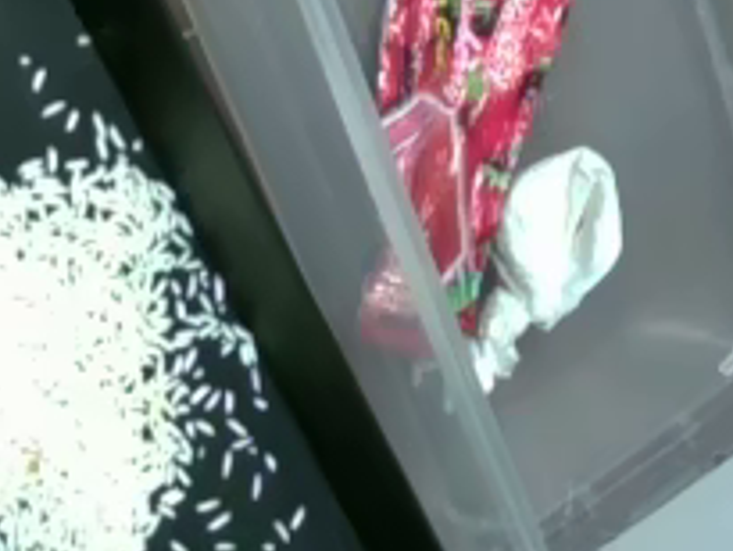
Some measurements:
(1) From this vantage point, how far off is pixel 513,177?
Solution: 33.4 centimeters.
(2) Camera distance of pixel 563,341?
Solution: 37.4 centimeters.
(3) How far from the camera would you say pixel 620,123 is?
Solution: 37.2 centimeters.
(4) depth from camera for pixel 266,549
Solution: 34.0 centimeters.
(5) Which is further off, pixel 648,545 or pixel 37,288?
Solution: Pixel 648,545.
